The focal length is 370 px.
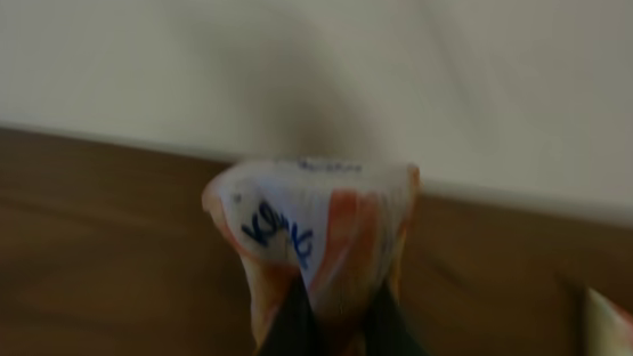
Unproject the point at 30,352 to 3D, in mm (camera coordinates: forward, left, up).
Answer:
(203, 152, -92)

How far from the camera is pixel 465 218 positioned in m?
0.339

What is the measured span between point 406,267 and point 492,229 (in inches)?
4.18

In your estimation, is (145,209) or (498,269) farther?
(498,269)

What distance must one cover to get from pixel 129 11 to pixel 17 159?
0.410 ft

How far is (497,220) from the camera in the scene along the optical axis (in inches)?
13.75

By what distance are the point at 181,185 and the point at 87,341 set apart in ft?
0.362

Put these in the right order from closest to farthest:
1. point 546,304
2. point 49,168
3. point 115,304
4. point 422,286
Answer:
point 115,304 < point 49,168 < point 422,286 < point 546,304

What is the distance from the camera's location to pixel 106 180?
25.9cm

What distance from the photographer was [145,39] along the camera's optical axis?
0.230m

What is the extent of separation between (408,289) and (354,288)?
230mm

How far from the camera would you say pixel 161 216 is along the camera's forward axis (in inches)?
10.18

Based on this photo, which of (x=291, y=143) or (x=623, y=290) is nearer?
(x=291, y=143)

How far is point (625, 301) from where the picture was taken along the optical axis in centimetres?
34.6

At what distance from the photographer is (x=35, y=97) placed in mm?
243

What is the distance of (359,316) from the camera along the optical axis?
0.076m

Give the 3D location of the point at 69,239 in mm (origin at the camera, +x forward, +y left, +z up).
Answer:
(235, 154, -38)

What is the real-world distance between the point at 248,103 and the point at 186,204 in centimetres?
8.5

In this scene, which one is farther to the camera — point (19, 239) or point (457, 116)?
point (457, 116)

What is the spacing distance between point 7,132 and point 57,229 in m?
0.081

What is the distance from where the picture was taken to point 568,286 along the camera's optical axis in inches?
13.18

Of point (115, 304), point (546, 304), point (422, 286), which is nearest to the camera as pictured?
point (115, 304)

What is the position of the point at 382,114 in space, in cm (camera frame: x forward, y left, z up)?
(27.1, -4.9, 4.7)
